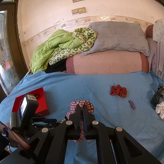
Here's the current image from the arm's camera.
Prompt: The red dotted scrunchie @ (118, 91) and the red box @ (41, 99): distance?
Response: 0.441 m

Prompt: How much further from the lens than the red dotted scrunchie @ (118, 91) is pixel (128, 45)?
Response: 0.180 m

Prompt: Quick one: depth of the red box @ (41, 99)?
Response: 0.417 m

